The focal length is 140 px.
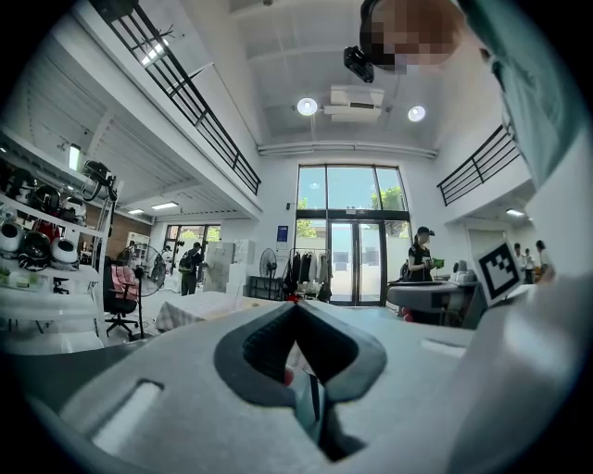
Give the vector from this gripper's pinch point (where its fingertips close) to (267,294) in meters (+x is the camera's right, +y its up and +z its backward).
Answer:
(-0.758, -1.534, -3.321)

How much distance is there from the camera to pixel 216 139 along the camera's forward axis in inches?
86.39

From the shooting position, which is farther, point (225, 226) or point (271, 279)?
point (225, 226)

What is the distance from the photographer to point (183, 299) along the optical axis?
3.002 ft

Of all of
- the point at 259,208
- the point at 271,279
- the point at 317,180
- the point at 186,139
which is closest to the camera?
the point at 186,139

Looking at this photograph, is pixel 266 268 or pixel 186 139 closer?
pixel 186 139

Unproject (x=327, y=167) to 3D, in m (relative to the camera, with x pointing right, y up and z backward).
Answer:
(1.051, 2.251, -4.349)

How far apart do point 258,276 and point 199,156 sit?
3.02 meters

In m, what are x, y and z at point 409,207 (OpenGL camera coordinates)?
(3.444, 0.806, -3.546)

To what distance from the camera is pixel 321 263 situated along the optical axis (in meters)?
3.19

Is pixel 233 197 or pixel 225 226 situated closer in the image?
pixel 233 197

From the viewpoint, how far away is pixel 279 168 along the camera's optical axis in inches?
170.30

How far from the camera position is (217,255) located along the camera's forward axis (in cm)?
352.9

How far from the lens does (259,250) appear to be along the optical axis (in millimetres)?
3807

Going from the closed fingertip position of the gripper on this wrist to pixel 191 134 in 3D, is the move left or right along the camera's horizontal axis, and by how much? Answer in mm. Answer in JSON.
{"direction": "left", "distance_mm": 1433}

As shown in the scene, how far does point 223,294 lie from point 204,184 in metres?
2.00

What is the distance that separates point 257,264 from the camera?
3.74 metres

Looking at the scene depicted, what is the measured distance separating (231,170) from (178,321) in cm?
252.8

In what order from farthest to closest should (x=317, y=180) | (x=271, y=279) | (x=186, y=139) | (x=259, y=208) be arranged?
(x=317, y=180)
(x=259, y=208)
(x=271, y=279)
(x=186, y=139)

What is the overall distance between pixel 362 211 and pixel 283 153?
3067 millimetres

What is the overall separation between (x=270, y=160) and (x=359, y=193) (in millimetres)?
3178

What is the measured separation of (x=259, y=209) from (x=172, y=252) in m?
4.22

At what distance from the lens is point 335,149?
4014 mm

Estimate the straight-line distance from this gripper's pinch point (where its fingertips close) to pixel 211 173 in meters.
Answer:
2.61

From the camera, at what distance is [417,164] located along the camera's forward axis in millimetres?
3565

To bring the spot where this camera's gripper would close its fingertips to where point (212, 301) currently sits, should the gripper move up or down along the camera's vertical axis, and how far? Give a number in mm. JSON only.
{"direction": "down", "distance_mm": 525}

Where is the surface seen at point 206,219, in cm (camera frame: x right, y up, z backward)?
(-310.9, 49.7, -433.6)
